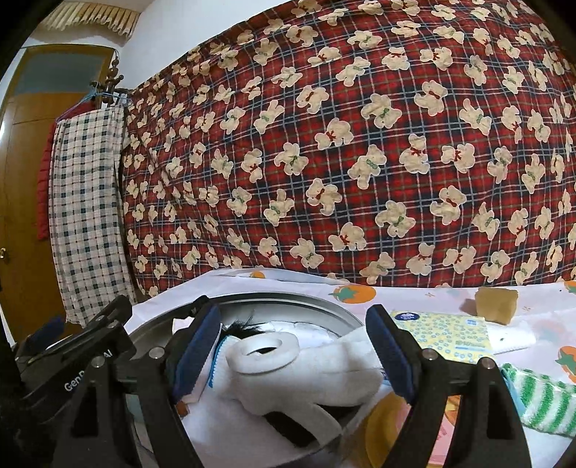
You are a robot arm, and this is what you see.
**What is the depth value of the point at [234, 231]? Give it in centimetres.**
Its depth is about 57.5 cm.

**Can you tell how far the white slipper near [301, 372] is from the camera? Give it in centimetres.**
About 15.4 cm.

**Of the two, the point at [321, 377] and the point at [351, 278], which is closest to the camera?**
The point at [321, 377], it seems.

**What's the depth to the point at [301, 402]? Give it in centimetres.**
About 14.1 cm.

**The point at [260, 371] is how far from the camera? Give it in centimetres.**
Its depth is about 15.1 cm.

**Find the distance between the white slipper near [301, 372] and the point at [437, 92]. Give it in centimetres.**
Looks like 49.2 cm.

**How far is the point at [113, 193] from me, looking through this camera? Give it in centimetres.**
Looks like 74.3 cm.

**the camera and the point at [437, 92] less than 10 cm apart? (Y/N)**
N

